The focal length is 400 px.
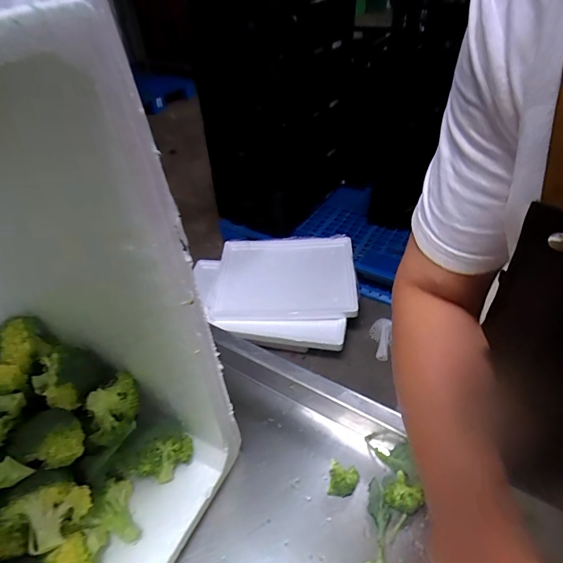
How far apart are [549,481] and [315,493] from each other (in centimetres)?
21.5

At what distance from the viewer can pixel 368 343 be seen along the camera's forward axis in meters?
1.508

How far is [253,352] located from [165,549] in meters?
0.223

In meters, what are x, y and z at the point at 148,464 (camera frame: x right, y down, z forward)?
(-0.121, 0.166, 0.359)

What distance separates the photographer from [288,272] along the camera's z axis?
1657 millimetres

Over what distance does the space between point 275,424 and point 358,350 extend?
1.061 m

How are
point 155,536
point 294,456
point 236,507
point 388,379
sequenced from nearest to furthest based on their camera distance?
point 155,536 → point 236,507 → point 294,456 → point 388,379

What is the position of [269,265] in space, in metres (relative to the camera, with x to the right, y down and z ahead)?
(-0.050, -0.069, 1.698)

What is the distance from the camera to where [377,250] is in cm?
170.8

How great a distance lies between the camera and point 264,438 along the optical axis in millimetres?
445

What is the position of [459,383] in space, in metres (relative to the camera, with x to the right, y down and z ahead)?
(0.129, 0.074, 0.287)

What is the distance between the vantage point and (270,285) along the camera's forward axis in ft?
5.312

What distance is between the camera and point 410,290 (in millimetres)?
331

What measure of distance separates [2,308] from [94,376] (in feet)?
0.377

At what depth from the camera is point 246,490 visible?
40.3 cm

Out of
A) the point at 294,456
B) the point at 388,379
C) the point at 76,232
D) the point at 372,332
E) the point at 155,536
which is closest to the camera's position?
the point at 76,232

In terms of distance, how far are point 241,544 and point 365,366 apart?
110.5 centimetres

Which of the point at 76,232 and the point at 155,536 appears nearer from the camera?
the point at 76,232

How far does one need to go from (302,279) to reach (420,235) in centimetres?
130.6

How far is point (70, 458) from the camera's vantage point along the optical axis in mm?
335

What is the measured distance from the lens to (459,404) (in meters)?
0.278

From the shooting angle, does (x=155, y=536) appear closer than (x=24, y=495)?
No

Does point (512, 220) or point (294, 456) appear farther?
point (294, 456)
